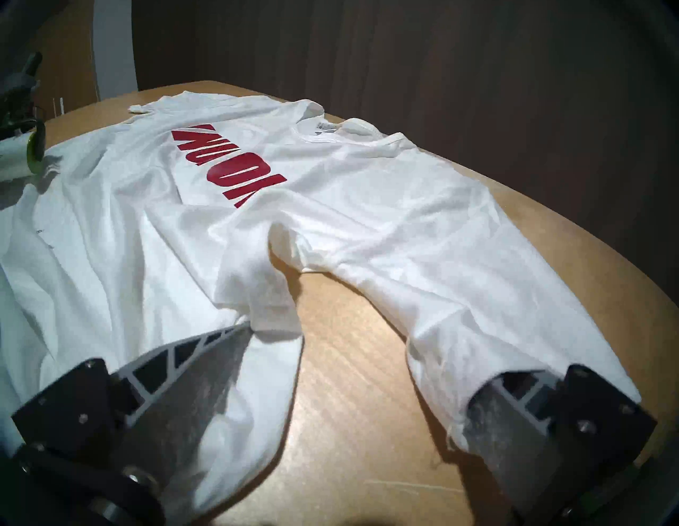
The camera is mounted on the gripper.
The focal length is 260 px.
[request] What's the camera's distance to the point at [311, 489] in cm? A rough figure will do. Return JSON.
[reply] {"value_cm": 8}
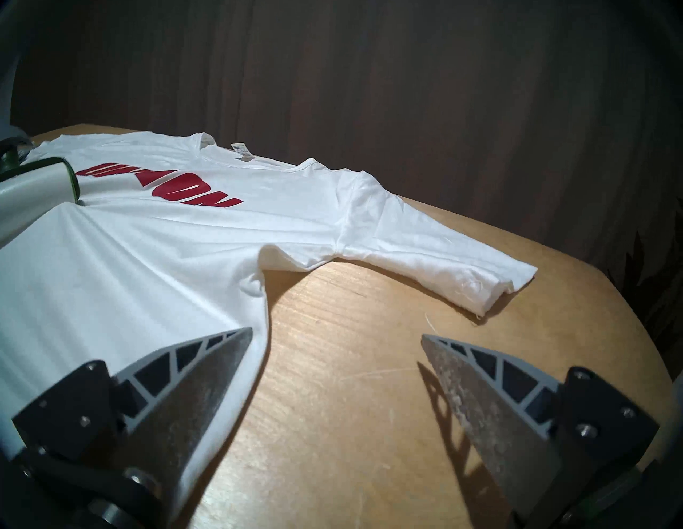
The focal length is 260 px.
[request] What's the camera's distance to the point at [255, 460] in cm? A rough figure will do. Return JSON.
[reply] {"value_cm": 8}
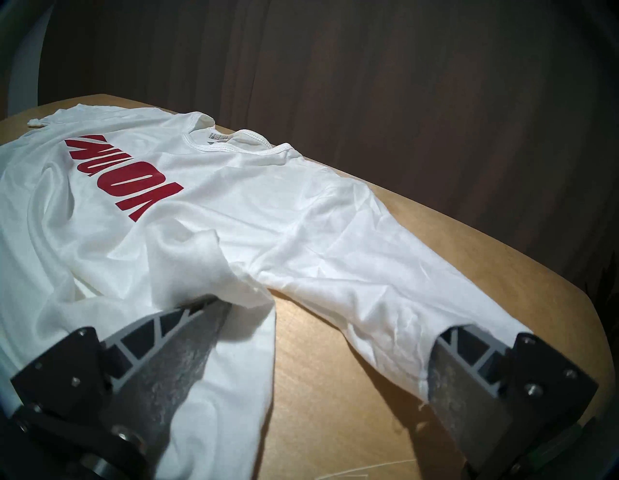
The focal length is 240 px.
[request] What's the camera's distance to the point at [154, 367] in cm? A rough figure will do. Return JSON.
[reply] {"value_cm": 6}
